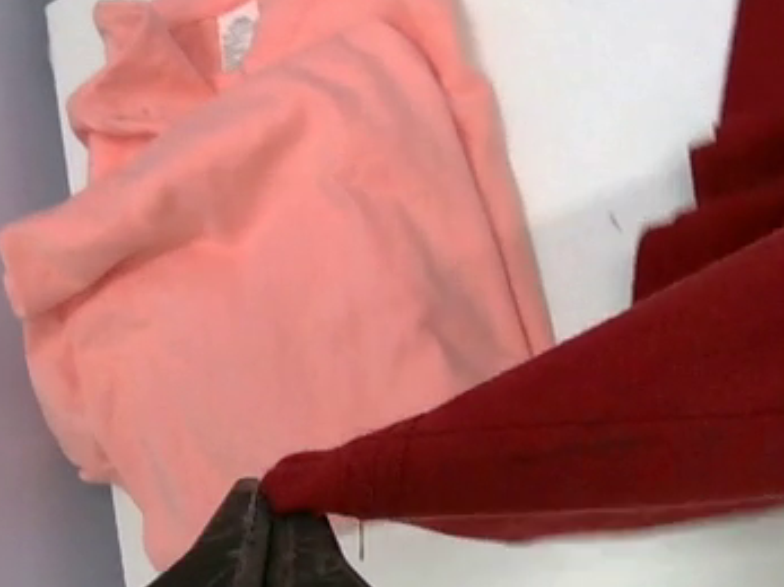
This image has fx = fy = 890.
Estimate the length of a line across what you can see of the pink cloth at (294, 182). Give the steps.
Actual span ≈ 24.5 cm
Opposite edges: (25, 337), (481, 75)
Span in the image = √((481 - 25)² + (337 - 75)²) = 526 px
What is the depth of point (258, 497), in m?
0.14
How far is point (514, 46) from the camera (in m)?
0.36
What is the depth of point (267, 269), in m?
0.37
